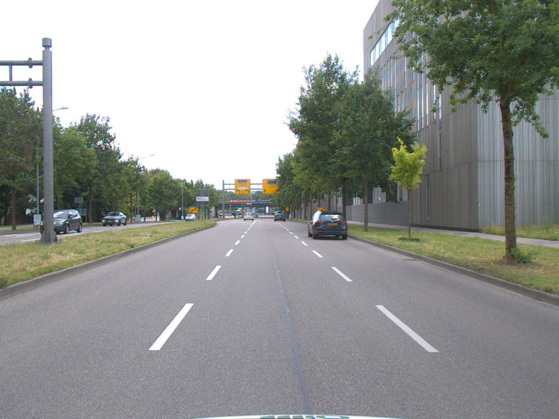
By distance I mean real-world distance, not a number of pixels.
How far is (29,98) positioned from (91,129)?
17.3 m

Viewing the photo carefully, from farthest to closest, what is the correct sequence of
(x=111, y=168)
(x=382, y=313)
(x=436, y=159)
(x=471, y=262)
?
(x=111, y=168), (x=436, y=159), (x=471, y=262), (x=382, y=313)

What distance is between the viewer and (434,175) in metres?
43.0

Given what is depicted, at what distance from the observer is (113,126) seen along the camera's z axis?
213ft

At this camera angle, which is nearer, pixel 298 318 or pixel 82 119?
pixel 298 318

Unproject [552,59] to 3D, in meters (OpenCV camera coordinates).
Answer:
(5.90, -3.10, 12.25)

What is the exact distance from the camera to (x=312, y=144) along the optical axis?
4132 centimetres

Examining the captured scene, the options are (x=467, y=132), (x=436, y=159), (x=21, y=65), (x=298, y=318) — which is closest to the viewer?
(x=298, y=318)

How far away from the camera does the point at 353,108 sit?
35.2 metres

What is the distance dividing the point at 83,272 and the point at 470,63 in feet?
32.9

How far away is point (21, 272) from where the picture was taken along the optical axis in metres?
10.9

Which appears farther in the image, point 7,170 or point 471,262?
point 7,170

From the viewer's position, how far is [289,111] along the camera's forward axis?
43.9 meters

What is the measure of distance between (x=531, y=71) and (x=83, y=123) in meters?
58.1

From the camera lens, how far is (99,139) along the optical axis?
6206 centimetres

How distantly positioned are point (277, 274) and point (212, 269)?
187 centimetres

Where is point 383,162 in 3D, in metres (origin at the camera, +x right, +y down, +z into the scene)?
(6.33, -2.71, 34.37)

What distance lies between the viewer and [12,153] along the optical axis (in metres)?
44.5

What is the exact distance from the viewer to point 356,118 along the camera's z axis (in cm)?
3454

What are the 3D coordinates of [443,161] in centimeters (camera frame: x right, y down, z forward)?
(1191, -333, 4114)

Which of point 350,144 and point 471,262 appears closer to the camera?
point 471,262

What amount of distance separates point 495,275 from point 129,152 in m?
69.5

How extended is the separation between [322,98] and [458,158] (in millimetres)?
10939
